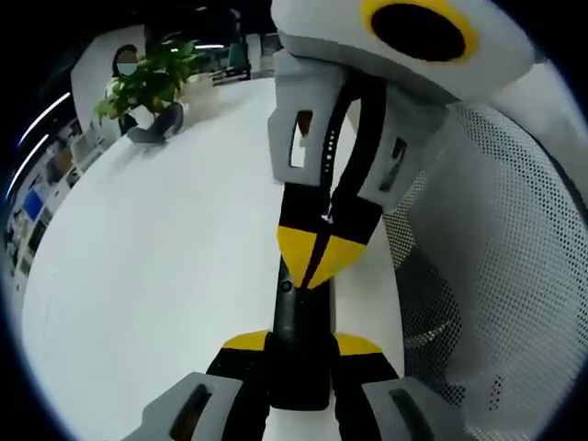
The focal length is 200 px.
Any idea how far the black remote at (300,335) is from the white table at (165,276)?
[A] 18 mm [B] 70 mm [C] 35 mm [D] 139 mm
[D]
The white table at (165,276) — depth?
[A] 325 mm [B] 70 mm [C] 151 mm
[C]
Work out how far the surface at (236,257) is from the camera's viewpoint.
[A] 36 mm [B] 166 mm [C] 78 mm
[B]
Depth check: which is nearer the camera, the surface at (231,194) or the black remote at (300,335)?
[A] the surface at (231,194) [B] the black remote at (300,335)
[B]
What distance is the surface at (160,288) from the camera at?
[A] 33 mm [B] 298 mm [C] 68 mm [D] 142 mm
[D]
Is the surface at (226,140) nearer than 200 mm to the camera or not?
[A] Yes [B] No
[B]
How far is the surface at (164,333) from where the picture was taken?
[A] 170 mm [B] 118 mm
[B]
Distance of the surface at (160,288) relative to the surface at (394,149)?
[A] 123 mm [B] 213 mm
[B]
